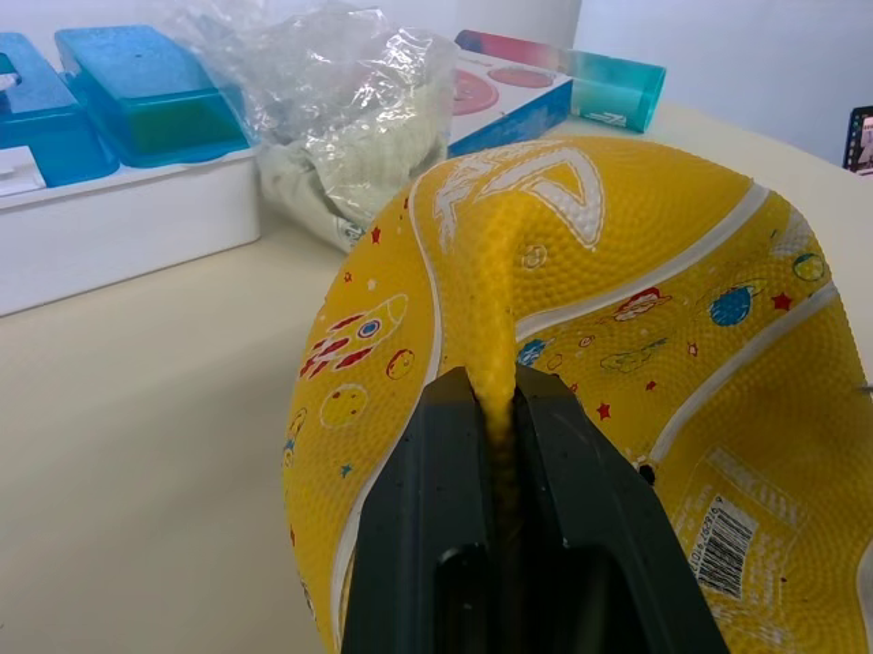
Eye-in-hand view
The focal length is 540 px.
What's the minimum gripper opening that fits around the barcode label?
1.3 cm
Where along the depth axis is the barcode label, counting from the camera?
14.2 cm
